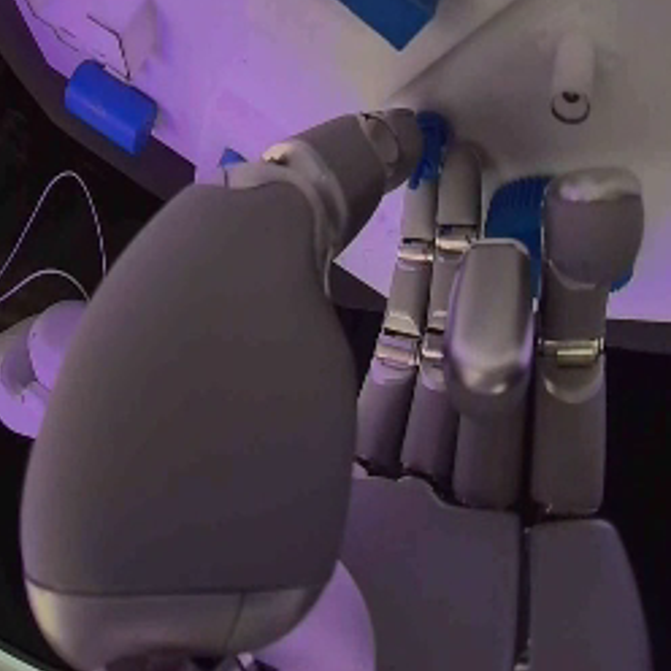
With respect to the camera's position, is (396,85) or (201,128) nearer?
(396,85)

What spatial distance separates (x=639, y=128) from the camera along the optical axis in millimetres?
73

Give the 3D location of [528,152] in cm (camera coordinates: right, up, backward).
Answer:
(6.5, 4.6, -10.5)

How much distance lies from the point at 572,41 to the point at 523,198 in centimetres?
5.8

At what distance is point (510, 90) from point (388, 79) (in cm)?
3.7

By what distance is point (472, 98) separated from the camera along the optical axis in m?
0.098

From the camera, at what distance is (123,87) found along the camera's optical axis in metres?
0.178

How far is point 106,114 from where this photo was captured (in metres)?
0.178

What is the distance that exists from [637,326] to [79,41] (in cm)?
31.7

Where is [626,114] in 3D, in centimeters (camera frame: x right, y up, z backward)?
(7.8, 4.3, -7.2)

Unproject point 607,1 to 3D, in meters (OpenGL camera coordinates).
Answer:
(0.059, 0.053, -0.051)

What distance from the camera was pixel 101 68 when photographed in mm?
172

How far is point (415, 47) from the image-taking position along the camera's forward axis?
0.083m

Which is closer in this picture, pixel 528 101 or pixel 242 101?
pixel 528 101

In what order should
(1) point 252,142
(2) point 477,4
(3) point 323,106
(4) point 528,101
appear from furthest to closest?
(1) point 252,142 > (3) point 323,106 > (4) point 528,101 > (2) point 477,4

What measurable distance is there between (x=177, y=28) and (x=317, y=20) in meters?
0.075

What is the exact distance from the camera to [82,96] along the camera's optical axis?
170mm

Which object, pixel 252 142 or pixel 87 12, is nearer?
pixel 87 12

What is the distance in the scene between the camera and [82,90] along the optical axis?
0.556 feet

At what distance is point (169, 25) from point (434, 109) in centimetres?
11.3

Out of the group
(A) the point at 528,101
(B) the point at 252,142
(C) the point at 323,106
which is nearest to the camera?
(A) the point at 528,101

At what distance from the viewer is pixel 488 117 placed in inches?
3.99

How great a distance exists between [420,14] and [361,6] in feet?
0.038
